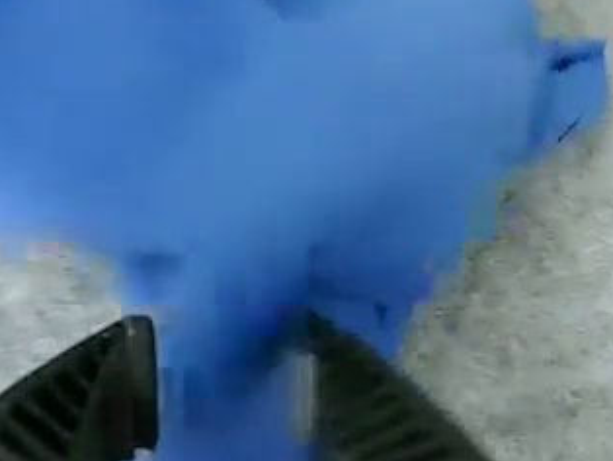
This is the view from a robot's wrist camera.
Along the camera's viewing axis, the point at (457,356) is 262 mm out.
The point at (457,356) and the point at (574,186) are 58 mm apart.
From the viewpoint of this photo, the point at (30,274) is 241 mm away.
